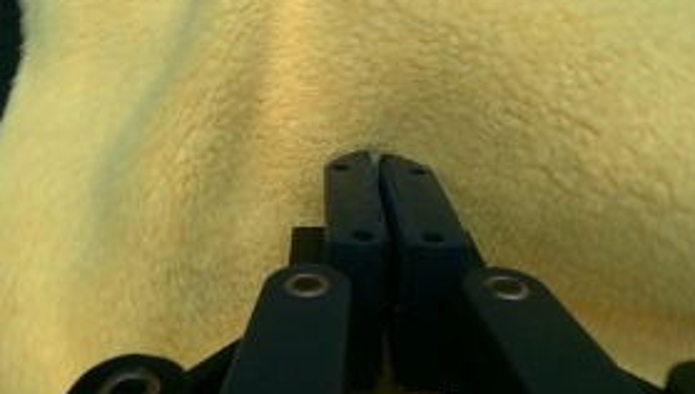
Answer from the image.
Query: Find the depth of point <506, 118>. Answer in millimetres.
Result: 106 mm
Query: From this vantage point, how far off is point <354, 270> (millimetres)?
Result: 78 mm
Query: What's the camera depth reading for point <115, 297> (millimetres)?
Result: 108 mm
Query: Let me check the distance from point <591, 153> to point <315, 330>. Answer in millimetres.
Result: 64 mm
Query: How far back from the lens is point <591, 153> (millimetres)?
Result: 99 mm
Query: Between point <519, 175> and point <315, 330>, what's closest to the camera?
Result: point <315, 330>
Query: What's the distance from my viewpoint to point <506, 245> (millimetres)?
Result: 109 mm
